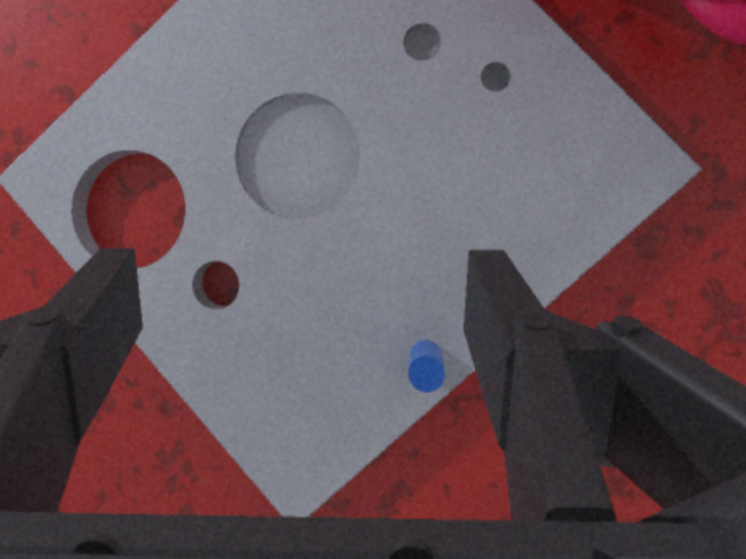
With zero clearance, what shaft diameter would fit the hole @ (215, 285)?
around 1.5 cm
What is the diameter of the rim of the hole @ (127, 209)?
around 3.8 cm
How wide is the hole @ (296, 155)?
around 3.9 cm
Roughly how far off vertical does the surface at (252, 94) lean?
around 90 degrees
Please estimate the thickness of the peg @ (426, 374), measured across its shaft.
around 0.9 cm
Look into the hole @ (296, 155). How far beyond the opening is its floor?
around 0.4 cm
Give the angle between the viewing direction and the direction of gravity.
around 5 degrees
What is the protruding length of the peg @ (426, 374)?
around 2.7 cm
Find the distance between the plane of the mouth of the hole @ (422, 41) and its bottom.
around 0.5 cm
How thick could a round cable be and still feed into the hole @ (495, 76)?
around 0.9 cm
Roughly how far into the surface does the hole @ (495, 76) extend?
around 0.6 cm
